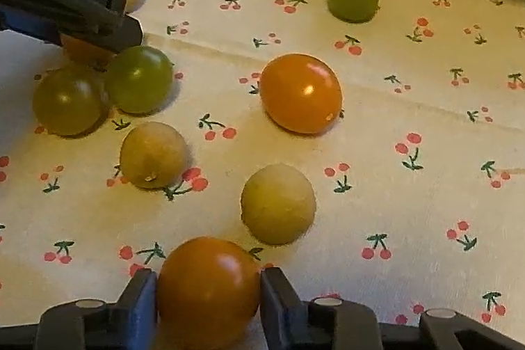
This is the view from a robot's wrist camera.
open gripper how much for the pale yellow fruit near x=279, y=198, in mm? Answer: 27 millimeters.
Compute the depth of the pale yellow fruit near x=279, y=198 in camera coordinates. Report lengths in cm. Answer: 17.5 centimeters.
